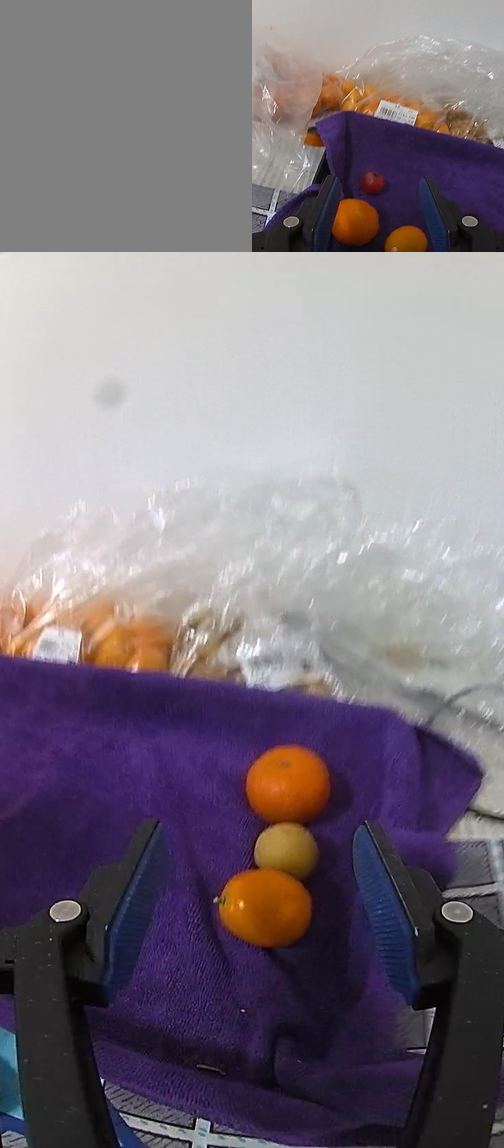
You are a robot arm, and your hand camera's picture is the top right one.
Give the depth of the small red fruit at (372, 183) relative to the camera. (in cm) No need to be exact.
Somewhere near 20 centimetres.
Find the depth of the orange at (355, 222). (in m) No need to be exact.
Looks like 0.15 metres.
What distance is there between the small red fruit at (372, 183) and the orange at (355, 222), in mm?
Best guess: 54 millimetres.
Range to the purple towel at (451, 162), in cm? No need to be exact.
It's 27 centimetres away.
